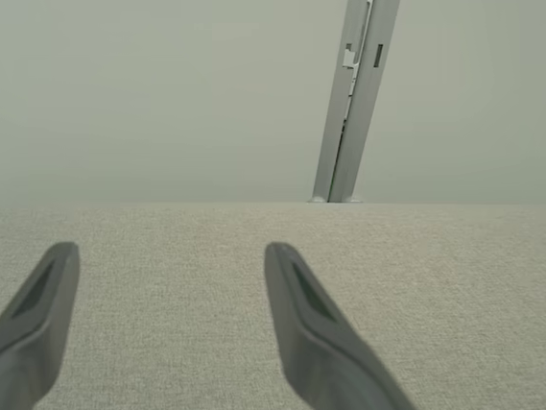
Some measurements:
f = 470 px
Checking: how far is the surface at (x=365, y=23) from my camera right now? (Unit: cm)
77.1 cm
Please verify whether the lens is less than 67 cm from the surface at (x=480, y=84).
no
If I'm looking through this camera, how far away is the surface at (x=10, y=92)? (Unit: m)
0.671 m
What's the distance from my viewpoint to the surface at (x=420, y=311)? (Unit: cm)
37.7 cm
